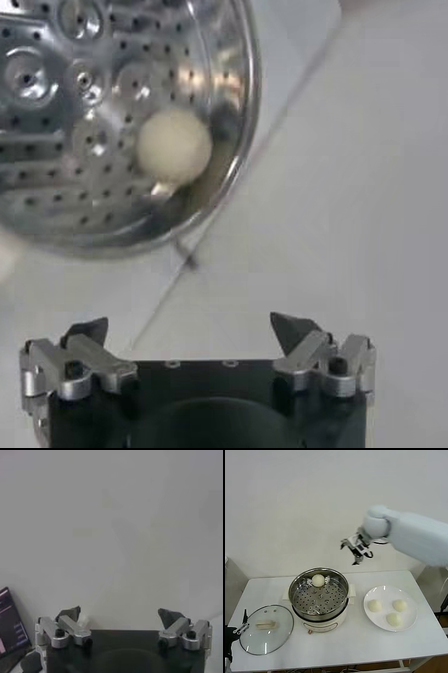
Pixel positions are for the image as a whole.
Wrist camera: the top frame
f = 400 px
Could you tell me the width of the baozi at column 173, row 145?
Options: 0.128 m | 0.069 m
0.069 m
I want to know how far the baozi at column 173, row 145 is from the camera.
Options: 0.368 m | 0.171 m | 0.251 m
0.368 m
